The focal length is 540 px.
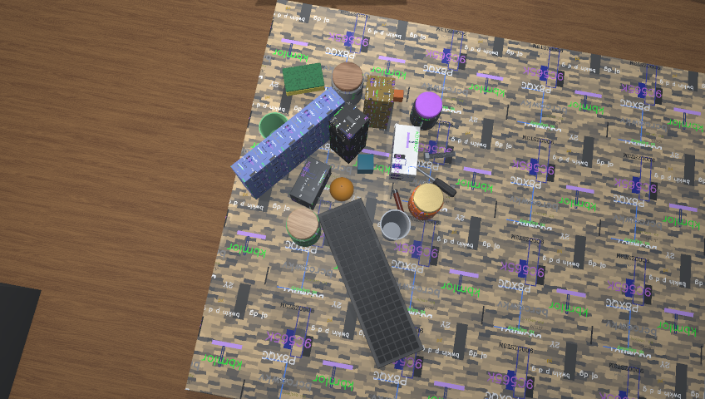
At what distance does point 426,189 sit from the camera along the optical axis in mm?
1391

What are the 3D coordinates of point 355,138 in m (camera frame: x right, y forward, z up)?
(0.007, 1.336, 0.152)

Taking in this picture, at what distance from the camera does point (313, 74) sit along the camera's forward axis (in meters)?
1.528

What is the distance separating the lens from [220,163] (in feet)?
7.571

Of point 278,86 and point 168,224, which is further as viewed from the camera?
point 168,224

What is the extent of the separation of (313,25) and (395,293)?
0.823 m

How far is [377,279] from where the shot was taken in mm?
1420

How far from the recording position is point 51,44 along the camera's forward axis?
94.84 inches

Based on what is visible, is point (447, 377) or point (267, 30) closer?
point (447, 377)

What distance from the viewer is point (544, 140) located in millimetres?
1536

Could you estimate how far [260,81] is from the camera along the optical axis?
1554 mm

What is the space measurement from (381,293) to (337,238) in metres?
0.186

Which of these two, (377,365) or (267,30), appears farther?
(267,30)

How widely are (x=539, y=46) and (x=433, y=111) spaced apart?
43.8 centimetres

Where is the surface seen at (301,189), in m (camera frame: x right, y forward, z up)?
(-0.134, 1.409, 0.025)

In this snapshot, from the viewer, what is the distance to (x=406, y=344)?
1.389 meters

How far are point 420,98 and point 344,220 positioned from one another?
0.388 meters
